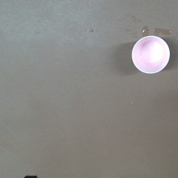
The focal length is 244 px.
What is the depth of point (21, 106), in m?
0.631
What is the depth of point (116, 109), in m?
0.621
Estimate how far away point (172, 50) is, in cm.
57.4
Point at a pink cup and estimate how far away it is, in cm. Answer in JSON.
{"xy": [151, 54], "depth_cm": 56.5}
